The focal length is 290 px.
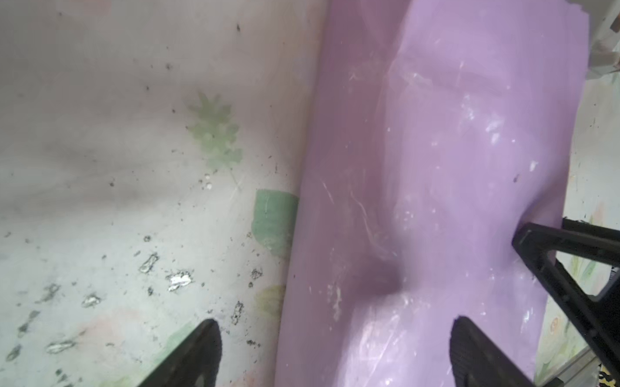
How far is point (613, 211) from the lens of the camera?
42.3cm

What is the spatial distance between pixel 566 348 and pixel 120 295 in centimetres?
59.6

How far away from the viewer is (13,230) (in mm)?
122

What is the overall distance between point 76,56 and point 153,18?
1.22 inches

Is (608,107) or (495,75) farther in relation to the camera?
(608,107)

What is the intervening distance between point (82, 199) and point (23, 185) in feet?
0.058

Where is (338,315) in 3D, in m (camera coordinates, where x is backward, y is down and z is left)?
(-0.119, 0.045, -0.012)

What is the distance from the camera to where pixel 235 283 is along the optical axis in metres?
0.166

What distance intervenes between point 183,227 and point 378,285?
94mm

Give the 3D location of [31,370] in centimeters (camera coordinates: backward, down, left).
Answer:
(-13.6, 6.6, 11.2)

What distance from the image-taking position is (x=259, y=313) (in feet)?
0.580

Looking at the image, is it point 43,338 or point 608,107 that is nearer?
point 43,338

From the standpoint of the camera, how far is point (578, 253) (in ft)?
0.427

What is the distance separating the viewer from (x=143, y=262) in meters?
0.144

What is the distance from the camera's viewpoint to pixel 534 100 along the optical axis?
0.366 ft

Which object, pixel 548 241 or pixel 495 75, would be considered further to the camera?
pixel 548 241

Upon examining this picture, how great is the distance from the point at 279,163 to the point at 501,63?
110mm

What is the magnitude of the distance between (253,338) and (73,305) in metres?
0.086

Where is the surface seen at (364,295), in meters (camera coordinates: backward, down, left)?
(-0.114, 0.036, -0.022)

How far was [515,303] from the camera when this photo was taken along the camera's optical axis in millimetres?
156

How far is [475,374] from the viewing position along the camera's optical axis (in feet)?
0.262

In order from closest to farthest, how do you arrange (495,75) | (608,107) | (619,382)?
1. (495,75)
2. (619,382)
3. (608,107)

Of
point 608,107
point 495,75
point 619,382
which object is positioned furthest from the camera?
point 608,107
